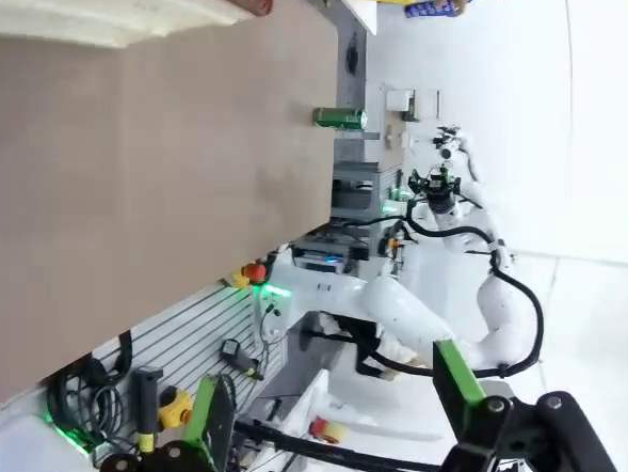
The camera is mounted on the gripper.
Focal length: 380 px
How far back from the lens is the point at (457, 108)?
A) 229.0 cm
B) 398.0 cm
B
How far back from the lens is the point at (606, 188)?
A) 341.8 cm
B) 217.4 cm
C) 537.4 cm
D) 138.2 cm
A
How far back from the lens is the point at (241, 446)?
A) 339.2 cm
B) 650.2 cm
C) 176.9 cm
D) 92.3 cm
D
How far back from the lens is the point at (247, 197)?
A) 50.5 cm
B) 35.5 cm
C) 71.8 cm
C
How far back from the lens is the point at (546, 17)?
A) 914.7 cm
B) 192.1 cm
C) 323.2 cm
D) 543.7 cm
C
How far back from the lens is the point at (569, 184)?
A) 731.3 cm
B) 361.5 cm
B
